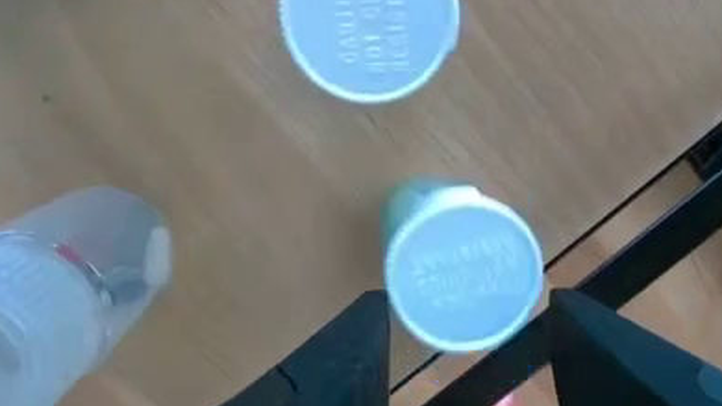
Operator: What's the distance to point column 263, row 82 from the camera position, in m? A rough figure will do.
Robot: 0.15 m
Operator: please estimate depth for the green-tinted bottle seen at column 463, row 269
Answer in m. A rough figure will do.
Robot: 0.10 m
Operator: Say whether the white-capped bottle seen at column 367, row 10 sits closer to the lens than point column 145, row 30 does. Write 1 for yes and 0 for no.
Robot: 1
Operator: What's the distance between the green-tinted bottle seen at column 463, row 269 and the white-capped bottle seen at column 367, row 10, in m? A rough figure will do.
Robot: 0.04 m
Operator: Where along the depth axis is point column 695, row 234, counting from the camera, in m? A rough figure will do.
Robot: 0.13 m
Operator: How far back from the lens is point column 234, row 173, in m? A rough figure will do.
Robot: 0.16 m
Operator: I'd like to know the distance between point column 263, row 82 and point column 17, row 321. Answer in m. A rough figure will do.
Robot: 0.08 m
